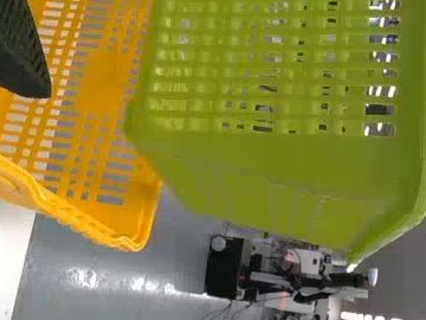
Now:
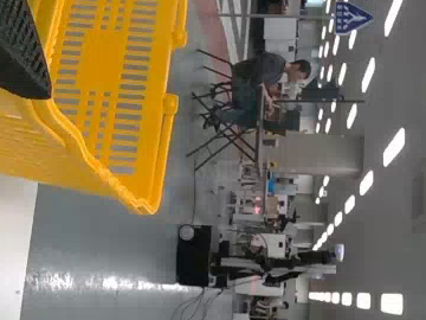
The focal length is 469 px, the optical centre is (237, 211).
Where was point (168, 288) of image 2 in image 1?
[195, 297]
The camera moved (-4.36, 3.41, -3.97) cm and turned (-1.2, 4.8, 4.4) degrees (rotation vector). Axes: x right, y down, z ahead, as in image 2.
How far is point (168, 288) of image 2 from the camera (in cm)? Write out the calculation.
Same point in image 1: (195, 297)
Lens distortion: small
Corrected for the turn = (195, 297) rotated by (1.2, -4.8, -4.4) degrees = (162, 292)
Shift in x = 162 - 168 = -6 px, too small to triangulate
Depth: about 426.5 cm
